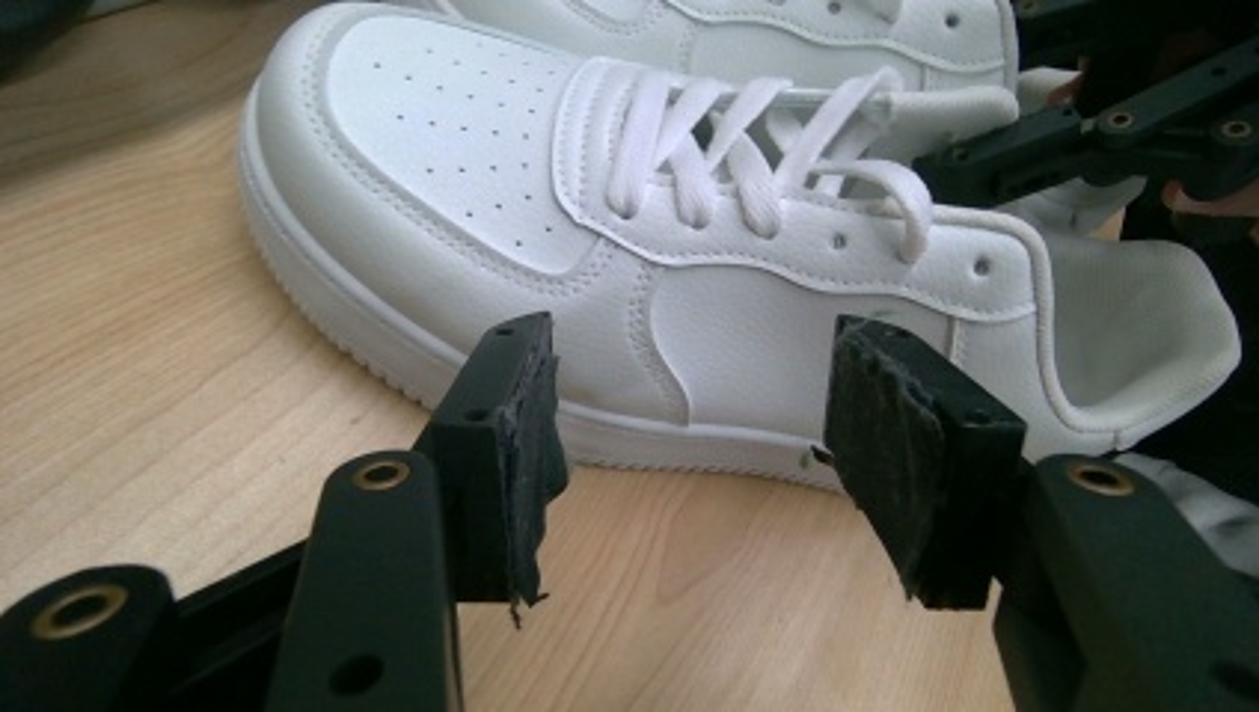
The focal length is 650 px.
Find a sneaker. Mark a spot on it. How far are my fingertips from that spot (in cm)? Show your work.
Where the fingertips would meet: at (687, 367), depth ≈ 11.2 cm
Sneaker: at (491, 179), depth ≈ 15.1 cm
Ahead = object depth - fingertip depth = 15.1 - 11.2 = 3.9 cm
Right of the fingertips ≈ -4.2 cm
Down from the fingertips ≈ -4.3 cm
Straight-line distance = √(ahead² + right² + down²) = √(3.9² + (-4.2)² + (-4.3)²) = 7.2 cm
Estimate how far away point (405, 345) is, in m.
0.16
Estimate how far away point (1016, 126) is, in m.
0.17
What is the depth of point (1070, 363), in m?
0.20
